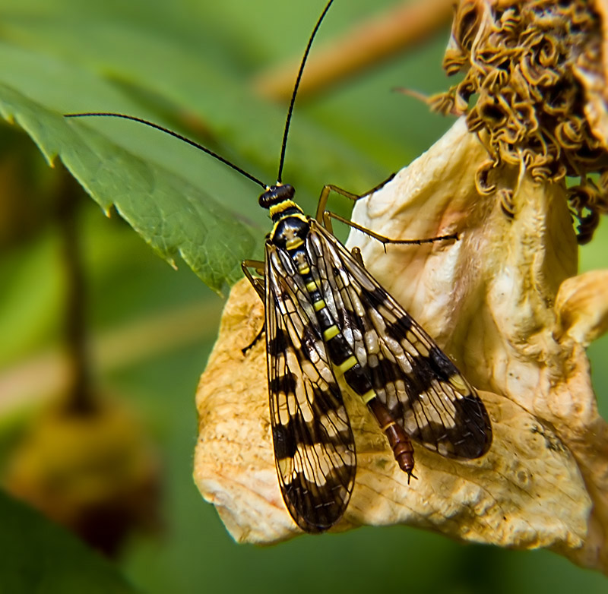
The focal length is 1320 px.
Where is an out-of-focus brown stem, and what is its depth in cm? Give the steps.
Position in the image: (73, 298)
Edges: (61, 168), (82, 412)
Size in the image = √((82 - 61)² + (412 - 168)²) = 245 px
Actual size ≈ 1.6 cm
Depth = focal length · actual size / size in the image = 1320 · 1.6 / 245 = 8.6 cm
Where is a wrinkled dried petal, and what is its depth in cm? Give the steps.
Position in the image: (480, 339)
Edges: (277, 539), (571, 229)
Size in the image = √((571 - 277)² + (539 - 229)²) = 427 px
Actual size ≈ 1.9 cm
Depth = focal length · actual size / size in the image = 1320 · 1.9 / 427 = 5.9 cm
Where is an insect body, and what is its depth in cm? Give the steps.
Position in the image: (353, 361)
Edges: (277, 184), (408, 473)
Size in the image = √((408 - 277)² + (473 - 184)²) = 317 px
Actual size ≈ 1.5 cm
Depth = focal length · actual size / size in the image = 1320 · 1.5 / 317 = 6.2 cm
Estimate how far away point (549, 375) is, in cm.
5.7
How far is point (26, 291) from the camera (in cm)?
11.8
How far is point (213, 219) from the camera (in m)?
0.063
